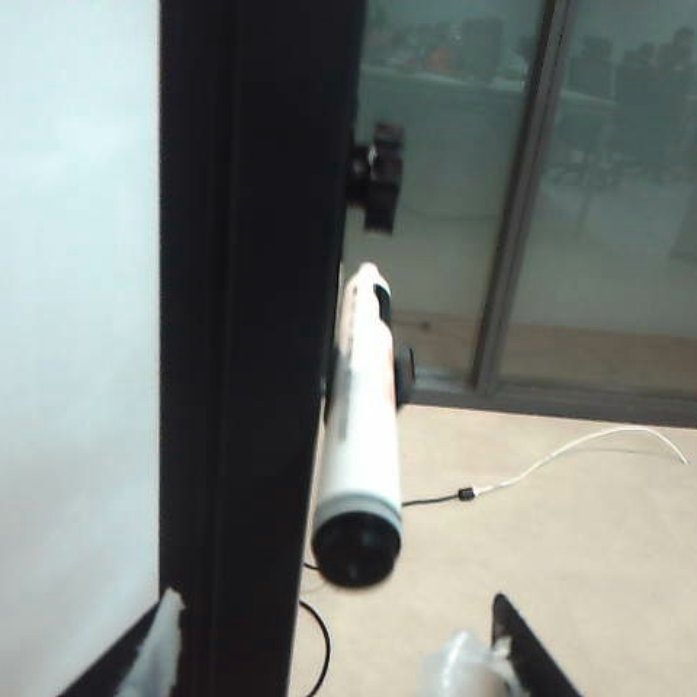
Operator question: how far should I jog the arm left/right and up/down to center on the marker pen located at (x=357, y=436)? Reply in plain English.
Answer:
Just 0.0 cm to the right and 0.2 cm up.
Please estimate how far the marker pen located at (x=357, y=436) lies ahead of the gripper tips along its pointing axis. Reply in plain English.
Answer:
About 3.5 cm, forward only.
